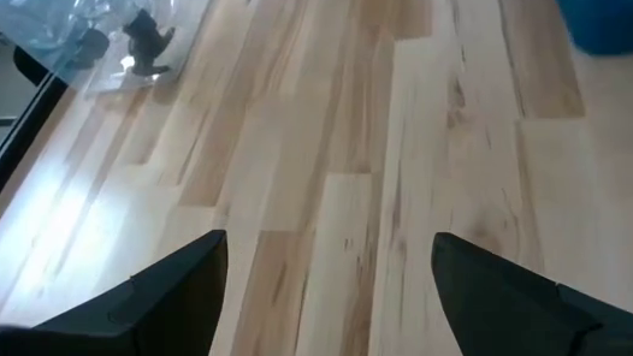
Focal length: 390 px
- Kindly provide the distance between the surface at (60,134) and the surface at (627,206). Reply in plain English.
- Going straight from the surface at (60,134) to the surface at (627,206) covers 0.518 meters.
- Answer this for the image: the surface at (327,4) closer to the camera than the surface at (61,297)? Write 1 for yes and 0 for no.
- 0
- depth check: the surface at (134,165) beyond the surface at (627,206)? Write 1 for yes and 0 for no.
- 1
- Measure the straight-line distance from the surface at (327,4) to the surface at (449,100). Reply in plain English.
- The surface at (449,100) lies at a distance from the surface at (327,4) of about 0.195 meters.
- Would the surface at (60,134) be farther from the viewpoint than the surface at (427,164)? Write 1 for yes and 0 for no.
- 1
- Please determine how far apart the surface at (427,164) and the surface at (134,165) are. Reply in plain English.
- The Euclidean distance from the surface at (427,164) to the surface at (134,165) measures 0.270 meters.
- Check whether the distance from the camera to the surface at (449,100) exceeds 0.53 meters. Write 1 for yes and 0 for no.
- 0
